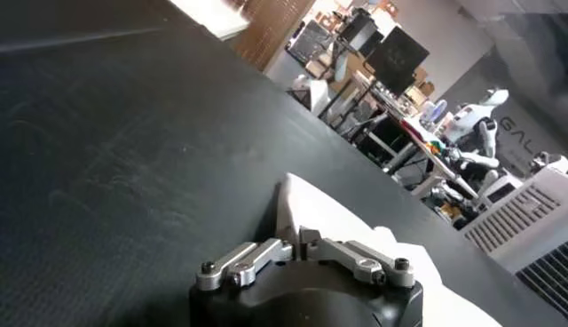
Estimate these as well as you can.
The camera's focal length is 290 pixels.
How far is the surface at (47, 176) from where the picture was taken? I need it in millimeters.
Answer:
159
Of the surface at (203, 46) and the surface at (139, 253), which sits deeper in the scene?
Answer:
surface at (203, 46)
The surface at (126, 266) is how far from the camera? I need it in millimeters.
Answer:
153
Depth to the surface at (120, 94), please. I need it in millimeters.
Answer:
249
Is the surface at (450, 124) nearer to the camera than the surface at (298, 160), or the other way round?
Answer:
surface at (298, 160)
